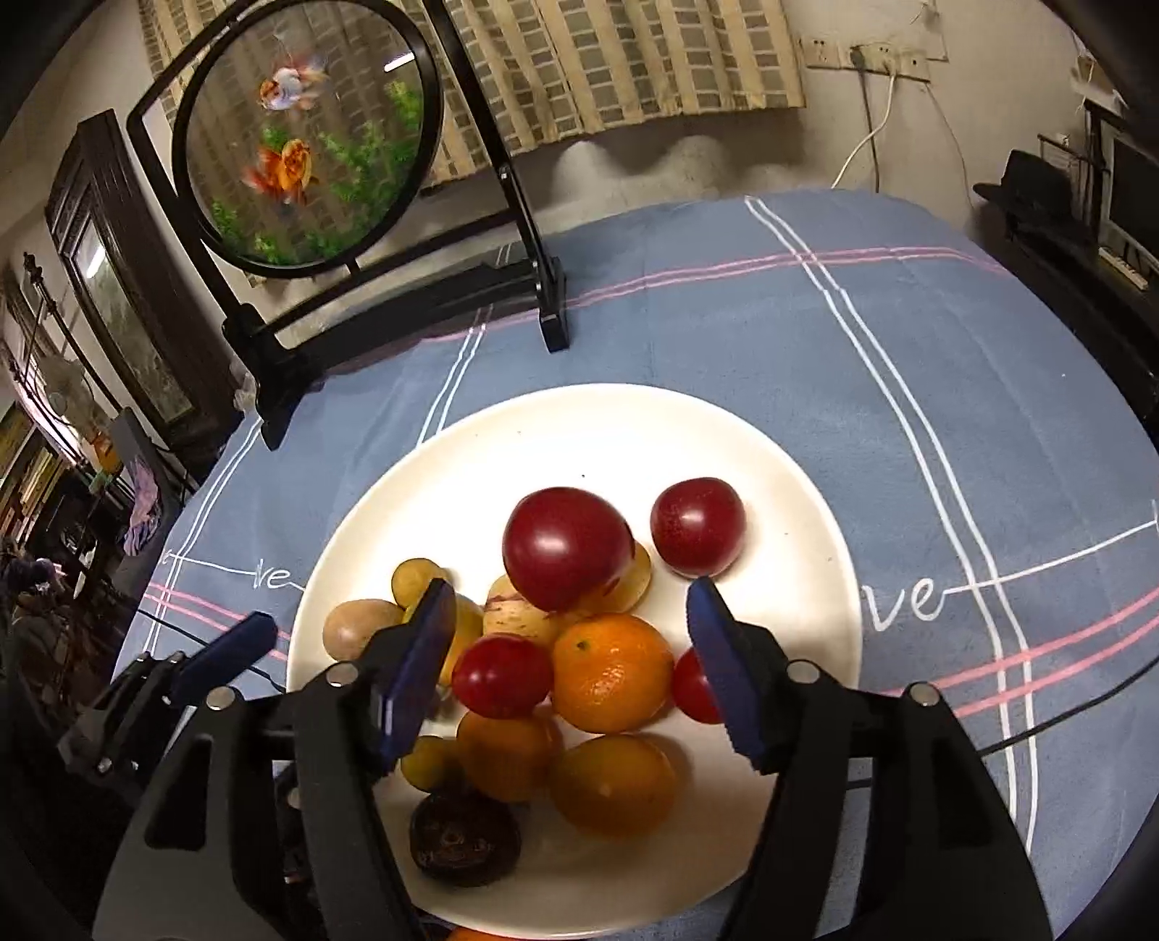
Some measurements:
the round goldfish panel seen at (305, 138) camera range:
252mm
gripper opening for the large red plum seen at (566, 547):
40mm
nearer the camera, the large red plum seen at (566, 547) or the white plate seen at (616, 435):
the large red plum
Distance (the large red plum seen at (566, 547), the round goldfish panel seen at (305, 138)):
410mm
